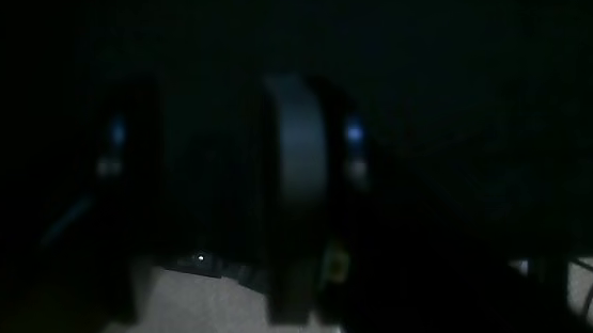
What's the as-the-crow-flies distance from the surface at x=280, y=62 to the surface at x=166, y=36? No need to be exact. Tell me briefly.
Straight line: 0.03 m.

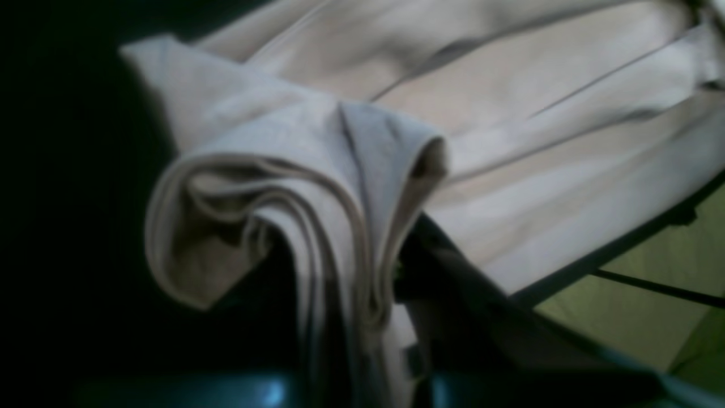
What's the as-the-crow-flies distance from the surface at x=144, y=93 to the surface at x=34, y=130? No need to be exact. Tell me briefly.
Straight line: 0.06 m.

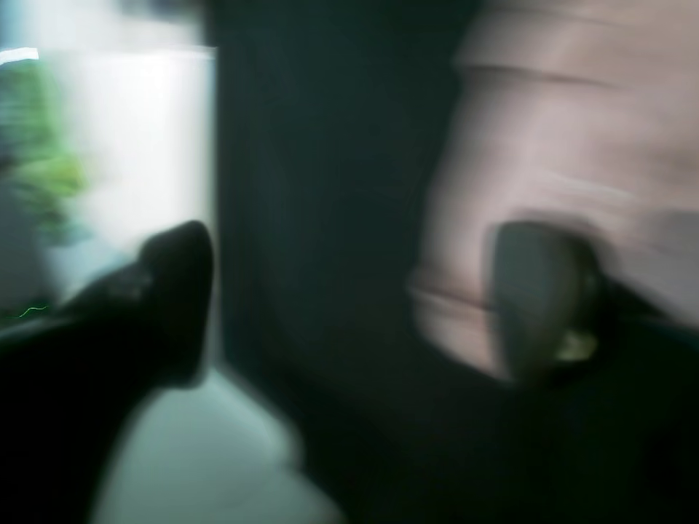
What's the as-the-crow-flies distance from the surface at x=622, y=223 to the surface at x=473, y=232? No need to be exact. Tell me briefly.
Straight line: 0.09 m.

